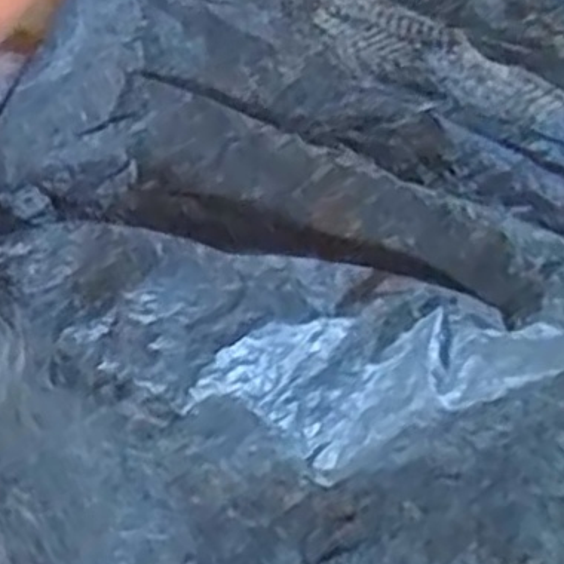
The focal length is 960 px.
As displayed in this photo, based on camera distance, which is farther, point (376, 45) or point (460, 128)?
point (376, 45)

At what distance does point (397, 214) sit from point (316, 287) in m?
0.100

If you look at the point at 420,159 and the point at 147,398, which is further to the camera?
the point at 420,159

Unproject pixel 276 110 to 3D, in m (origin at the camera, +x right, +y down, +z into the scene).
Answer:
(-0.004, -0.140, 0.779)

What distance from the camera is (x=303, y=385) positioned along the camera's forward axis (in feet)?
1.808

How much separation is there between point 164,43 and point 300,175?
0.695ft

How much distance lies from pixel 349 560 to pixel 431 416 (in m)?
0.100

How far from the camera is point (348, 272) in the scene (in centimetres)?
57.9

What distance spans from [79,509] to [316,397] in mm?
145

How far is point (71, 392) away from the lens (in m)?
0.524

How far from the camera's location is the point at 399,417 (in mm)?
567

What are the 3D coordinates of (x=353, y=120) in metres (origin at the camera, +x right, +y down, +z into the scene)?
(0.057, -0.129, 0.765)

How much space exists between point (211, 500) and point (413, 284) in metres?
0.173

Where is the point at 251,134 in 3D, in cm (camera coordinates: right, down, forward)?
(-2.2, -11.0, 70.7)

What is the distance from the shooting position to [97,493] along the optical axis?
499 millimetres

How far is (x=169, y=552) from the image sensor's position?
496 mm

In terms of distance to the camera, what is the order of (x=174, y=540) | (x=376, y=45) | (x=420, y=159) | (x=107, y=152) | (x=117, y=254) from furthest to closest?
(x=376, y=45), (x=420, y=159), (x=107, y=152), (x=117, y=254), (x=174, y=540)

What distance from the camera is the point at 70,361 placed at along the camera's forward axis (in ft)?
1.737

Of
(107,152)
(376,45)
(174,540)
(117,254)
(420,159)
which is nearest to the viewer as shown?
(174,540)

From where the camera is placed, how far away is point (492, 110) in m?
0.812

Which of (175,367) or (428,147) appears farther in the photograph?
(428,147)

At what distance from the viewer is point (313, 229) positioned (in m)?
0.646

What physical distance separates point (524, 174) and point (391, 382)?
27.8cm
